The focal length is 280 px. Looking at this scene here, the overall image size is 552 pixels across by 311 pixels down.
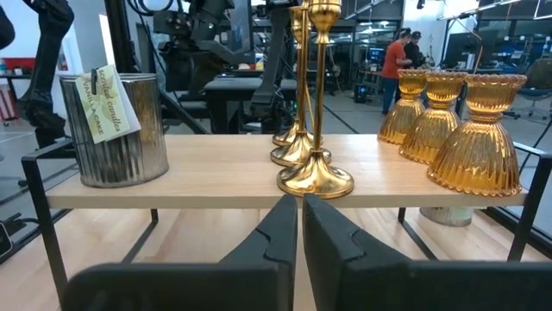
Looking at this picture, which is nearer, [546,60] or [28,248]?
[28,248]

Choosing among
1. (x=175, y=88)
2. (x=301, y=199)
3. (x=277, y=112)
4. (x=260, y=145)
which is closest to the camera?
(x=301, y=199)

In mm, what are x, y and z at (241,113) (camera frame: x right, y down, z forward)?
(-139, -181, 1191)

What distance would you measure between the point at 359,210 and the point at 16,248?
52.8 cm

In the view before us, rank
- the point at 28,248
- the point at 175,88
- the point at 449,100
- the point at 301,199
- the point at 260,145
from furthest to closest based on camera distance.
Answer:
the point at 175,88
the point at 28,248
the point at 260,145
the point at 449,100
the point at 301,199

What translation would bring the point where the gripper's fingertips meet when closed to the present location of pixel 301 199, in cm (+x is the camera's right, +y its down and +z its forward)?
(1.1, 1.6, 11.6)

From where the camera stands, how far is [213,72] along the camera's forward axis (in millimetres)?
523

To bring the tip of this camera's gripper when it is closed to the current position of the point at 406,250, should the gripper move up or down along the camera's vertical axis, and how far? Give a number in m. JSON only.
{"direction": "down", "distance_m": 0.113}

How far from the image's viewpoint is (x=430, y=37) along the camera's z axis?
4.06 meters

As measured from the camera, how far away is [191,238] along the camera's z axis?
41.4 cm

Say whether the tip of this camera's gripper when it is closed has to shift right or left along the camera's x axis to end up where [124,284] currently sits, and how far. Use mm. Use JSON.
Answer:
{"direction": "left", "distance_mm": 29}

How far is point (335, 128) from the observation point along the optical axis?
13.995 ft

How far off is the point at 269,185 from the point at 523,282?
0.21 metres

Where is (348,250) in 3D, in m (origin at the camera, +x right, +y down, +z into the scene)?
(0.017, 0.022, 0.064)

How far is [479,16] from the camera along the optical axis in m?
3.86

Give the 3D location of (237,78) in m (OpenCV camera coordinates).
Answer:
(-0.184, -0.396, 1.422)

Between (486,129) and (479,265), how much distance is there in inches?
10.08

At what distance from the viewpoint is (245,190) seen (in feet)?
0.78

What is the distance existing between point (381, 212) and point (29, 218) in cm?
57.0

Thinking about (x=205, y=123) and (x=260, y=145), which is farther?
(x=205, y=123)

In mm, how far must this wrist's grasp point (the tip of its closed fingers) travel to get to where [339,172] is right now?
144

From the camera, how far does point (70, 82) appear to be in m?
0.22

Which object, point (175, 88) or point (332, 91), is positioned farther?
point (332, 91)

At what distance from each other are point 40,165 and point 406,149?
358mm

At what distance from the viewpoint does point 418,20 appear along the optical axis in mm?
4070

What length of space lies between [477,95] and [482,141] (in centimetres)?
3.9

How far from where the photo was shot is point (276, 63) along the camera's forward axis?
2.326 feet
